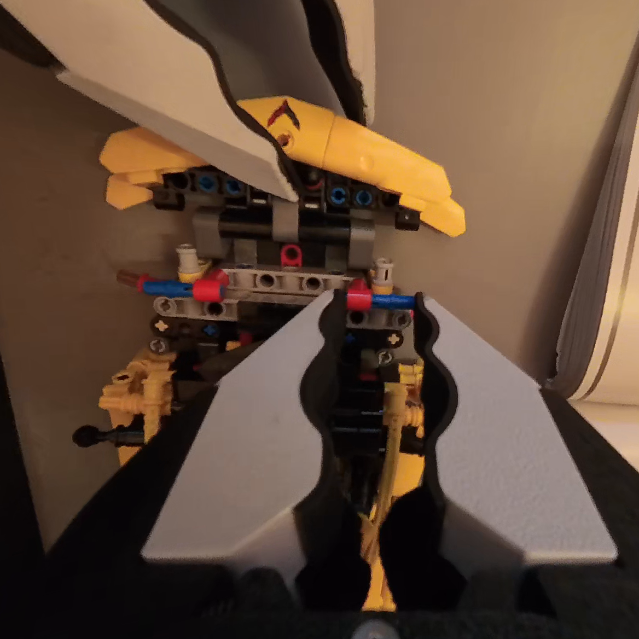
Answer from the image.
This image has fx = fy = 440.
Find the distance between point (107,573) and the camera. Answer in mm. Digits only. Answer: 64
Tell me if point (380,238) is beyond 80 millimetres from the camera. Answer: Yes.
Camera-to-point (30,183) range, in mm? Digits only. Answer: 173
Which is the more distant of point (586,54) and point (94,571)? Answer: point (586,54)
